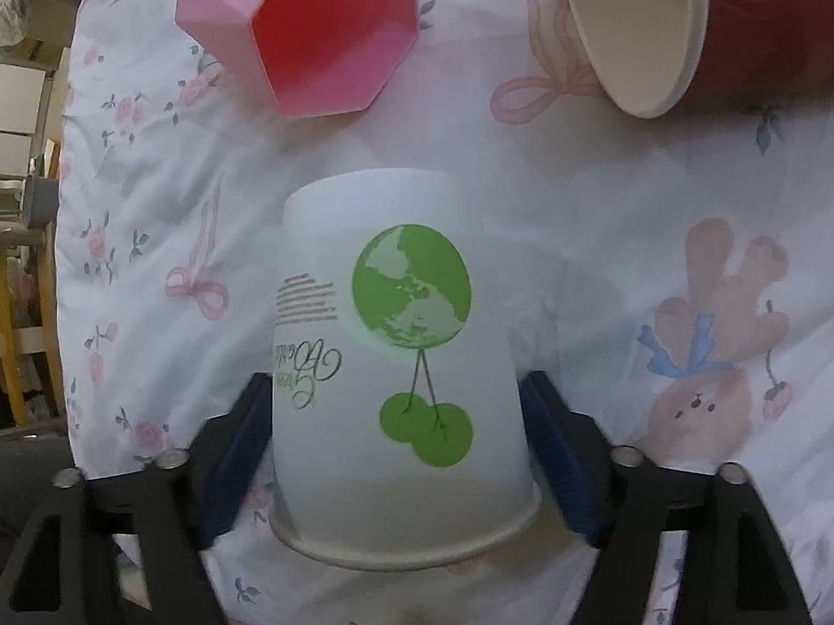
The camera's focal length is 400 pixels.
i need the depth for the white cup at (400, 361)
Approx. 7.9 cm.
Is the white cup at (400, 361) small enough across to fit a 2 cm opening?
No.
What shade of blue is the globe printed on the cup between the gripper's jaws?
The globe is green, not blue.
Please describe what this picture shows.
An upside-down white paper cup with a green globe and cherry-like design is positioned between two dark gripper jaws on a pale cloth printed with flowers, bows and a bear-like figure, with a pink angular container and a reddish cup partly visible at the top.
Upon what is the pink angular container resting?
A white floral-patterned cloth.
